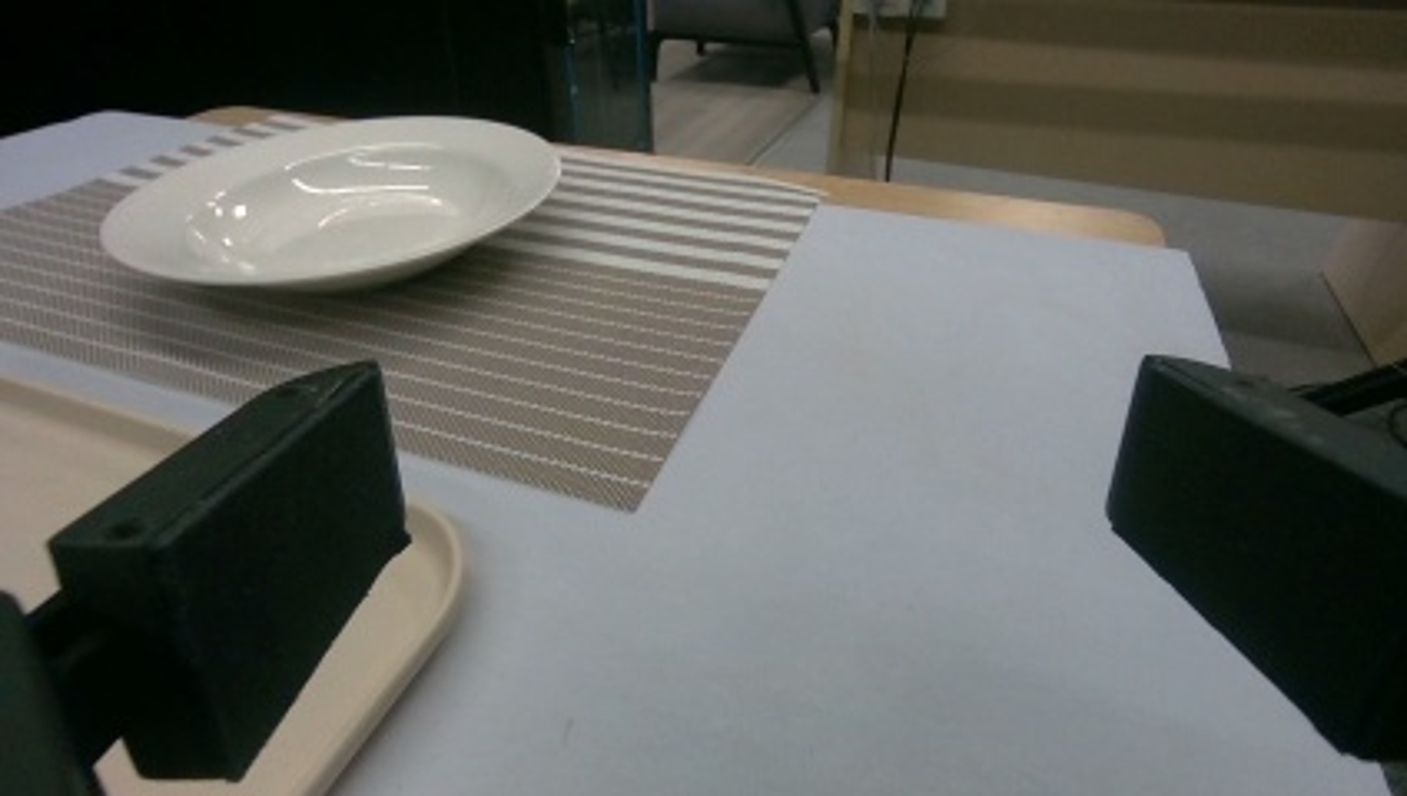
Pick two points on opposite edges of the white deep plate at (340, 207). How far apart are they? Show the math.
Real span ≈ 20.4 cm
Edges: (100, 230), (555, 185)
Span in the image = √((555 − 100)² + (230 − 185)²) = 457 px
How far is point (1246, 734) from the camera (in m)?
0.167
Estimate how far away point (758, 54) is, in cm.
354.5
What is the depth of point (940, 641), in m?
0.190
